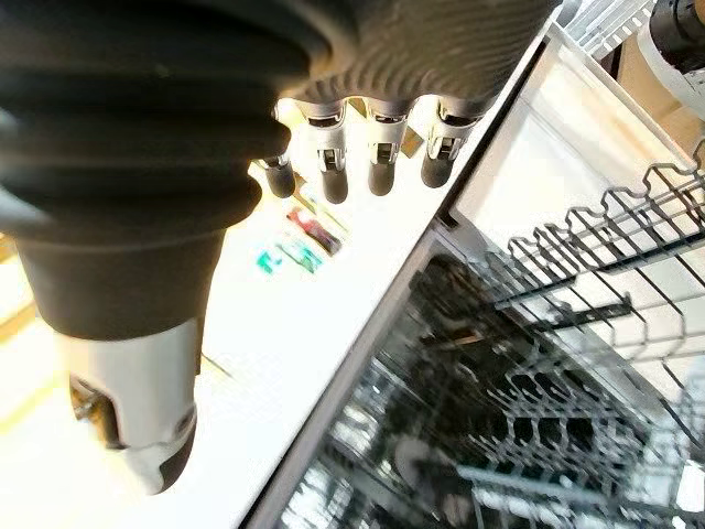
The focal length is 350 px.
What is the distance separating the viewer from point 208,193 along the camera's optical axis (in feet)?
0.225

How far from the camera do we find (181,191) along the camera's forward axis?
65 millimetres

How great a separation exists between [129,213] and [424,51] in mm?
70

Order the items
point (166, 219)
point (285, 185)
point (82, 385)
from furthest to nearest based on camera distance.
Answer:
point (285, 185)
point (82, 385)
point (166, 219)

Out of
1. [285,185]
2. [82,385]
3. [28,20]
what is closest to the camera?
[28,20]

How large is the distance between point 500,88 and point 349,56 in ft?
0.164

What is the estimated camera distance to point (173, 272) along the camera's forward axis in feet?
0.245

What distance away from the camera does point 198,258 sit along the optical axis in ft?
0.250

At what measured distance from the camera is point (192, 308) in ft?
0.278

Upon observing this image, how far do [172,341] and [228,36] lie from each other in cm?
6.7

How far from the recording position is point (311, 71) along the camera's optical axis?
0.072 m

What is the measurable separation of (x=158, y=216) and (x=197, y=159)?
0.013 meters

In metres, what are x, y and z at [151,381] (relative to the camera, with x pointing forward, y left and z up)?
(0.092, 0.049, -0.026)

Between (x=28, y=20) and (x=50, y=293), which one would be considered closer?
(x=28, y=20)

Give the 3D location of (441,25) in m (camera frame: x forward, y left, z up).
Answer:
(0.073, -0.022, 0.053)

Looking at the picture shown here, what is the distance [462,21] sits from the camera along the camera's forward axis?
0.074m

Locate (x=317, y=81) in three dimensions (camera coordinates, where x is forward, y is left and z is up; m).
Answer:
(0.082, 0.004, 0.047)

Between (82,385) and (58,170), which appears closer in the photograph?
(58,170)

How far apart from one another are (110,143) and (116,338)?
0.047m

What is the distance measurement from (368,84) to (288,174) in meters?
0.097

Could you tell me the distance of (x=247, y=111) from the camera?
0.065m

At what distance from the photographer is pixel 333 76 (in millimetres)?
82

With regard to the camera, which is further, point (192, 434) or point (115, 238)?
point (192, 434)
